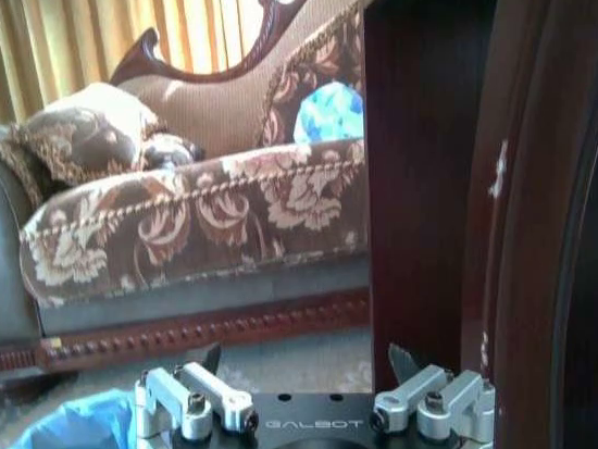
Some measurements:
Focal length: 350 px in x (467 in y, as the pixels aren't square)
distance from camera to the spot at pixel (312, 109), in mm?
1297 millimeters
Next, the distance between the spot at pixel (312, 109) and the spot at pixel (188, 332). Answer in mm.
721 millimeters
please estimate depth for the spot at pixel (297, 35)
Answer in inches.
71.9 inches
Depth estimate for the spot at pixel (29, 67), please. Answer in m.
2.434 meters
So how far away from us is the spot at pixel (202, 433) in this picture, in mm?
124 millimeters
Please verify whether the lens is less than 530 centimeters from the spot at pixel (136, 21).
yes
